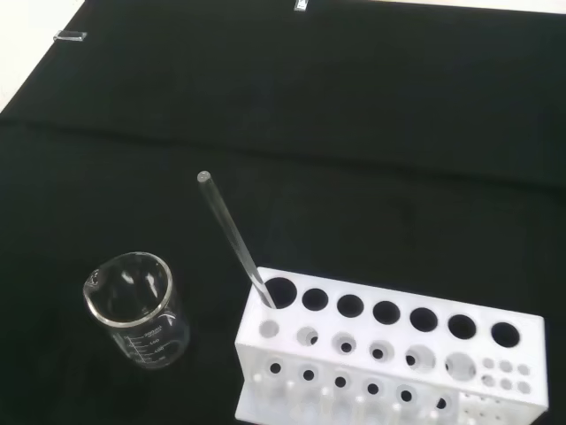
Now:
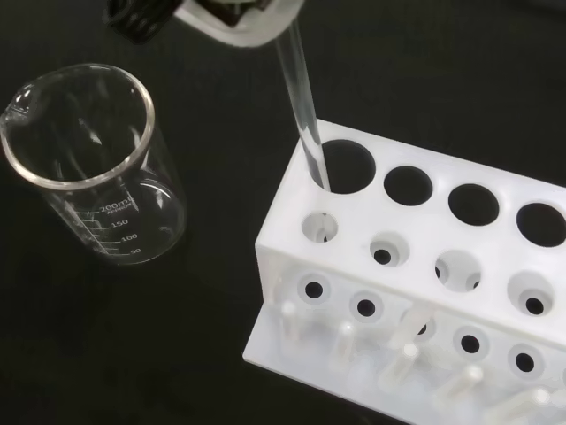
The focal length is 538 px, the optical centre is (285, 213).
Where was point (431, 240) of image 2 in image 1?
[328, 328]
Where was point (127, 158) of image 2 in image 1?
[159, 306]
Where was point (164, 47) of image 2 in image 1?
[163, 220]
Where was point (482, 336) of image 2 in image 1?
[379, 383]
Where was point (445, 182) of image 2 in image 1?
[335, 295]
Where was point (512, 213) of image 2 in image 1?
[369, 308]
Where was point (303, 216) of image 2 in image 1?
[259, 324]
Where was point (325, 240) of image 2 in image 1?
[273, 336]
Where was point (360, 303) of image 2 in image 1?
[305, 372]
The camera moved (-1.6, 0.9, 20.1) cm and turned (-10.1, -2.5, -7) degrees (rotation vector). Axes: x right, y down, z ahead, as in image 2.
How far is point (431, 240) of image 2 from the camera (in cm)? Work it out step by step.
In image 1: (328, 328)
Lens distortion: small
Without the rotation = (328, 328) rotated by (10.1, 2.5, 7) degrees = (342, 238)
Disparity in x = 342 - 431 = -89 px
Pixels from centre = 342 - 285 = 57 px
Depth = (focal length · move right - pixels from centre · move ahead) / disparity = (538 · (-1.6) - 57 · 20.1) / (-89) = (-860.8 - 1145.7) / (-89) = -2006.5 / (-89) = 22.5 cm
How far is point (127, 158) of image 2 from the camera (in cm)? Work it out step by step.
In image 1: (159, 306)
Lens distortion: small
Without the rotation = (159, 306) rotated by (10.1, 2.5, 7) degrees = (180, 196)
Disparity in x = 180 - 127 = 53 px
Pixels from centre = 180 - 285 = -105 px
Depth = (focal length · move right - pixels from centre · move ahead) / disparity = (538 · (-1.6) - (-105) · 20.1) / 53 = (-860.8 - (-2110.5)) / 53 = 1249.7 / 53 = 23.6 cm
